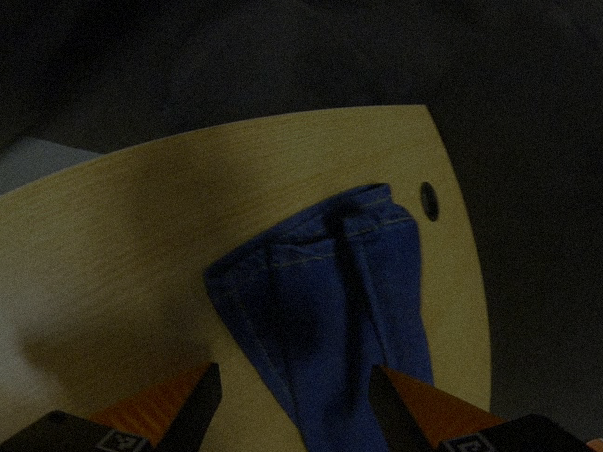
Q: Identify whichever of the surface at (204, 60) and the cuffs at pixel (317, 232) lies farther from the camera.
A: The surface at (204, 60)
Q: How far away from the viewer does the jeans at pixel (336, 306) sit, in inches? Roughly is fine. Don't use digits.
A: Eight inches
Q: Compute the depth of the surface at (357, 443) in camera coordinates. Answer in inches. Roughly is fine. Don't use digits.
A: Eight inches
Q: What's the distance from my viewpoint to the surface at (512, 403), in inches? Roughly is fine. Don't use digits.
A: Twenty-two inches
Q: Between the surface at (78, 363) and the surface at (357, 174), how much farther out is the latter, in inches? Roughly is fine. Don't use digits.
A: Seven inches
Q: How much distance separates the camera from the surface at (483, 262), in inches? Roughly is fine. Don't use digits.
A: Twenty-one inches
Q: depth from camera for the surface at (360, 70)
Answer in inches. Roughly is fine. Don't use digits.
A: Seventeen inches
